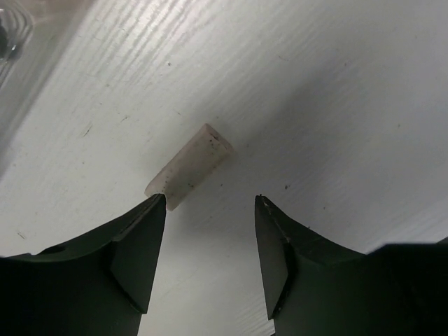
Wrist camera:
Looking down the gripper's axis, the fingertips are behind the pale grey eraser block located at (x=188, y=166) by 15 mm.
Centering the tool tip on the pale grey eraser block located at (x=188, y=166) calls for a sideways translation of 11 mm left.
